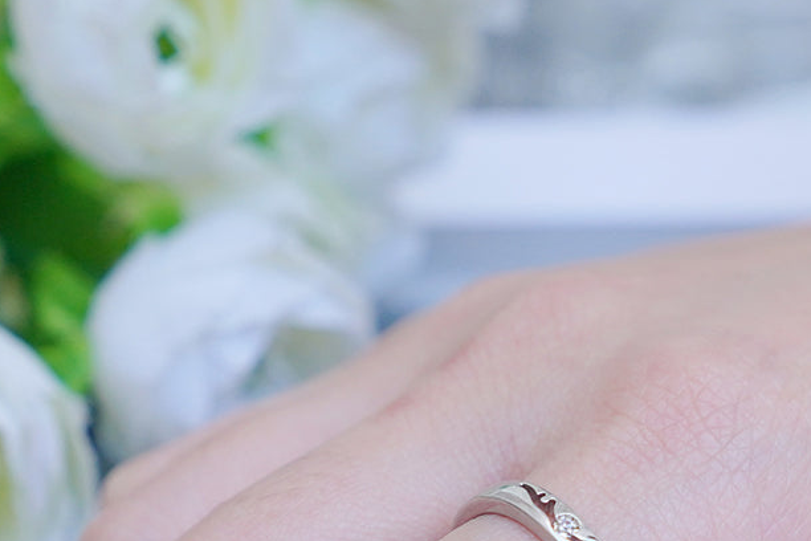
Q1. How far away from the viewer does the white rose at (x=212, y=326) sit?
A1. About 24 centimeters from the camera.

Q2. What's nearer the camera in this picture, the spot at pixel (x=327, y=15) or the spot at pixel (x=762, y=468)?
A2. The spot at pixel (x=762, y=468) is nearer the lens.

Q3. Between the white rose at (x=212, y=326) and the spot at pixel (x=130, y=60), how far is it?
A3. Somewhere around 3 centimeters.

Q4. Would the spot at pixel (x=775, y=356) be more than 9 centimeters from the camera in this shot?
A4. Yes

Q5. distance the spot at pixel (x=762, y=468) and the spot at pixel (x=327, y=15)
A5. It's about 10 centimeters.

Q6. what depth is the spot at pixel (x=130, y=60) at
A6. The camera is 23 centimeters from the spot at pixel (x=130, y=60).

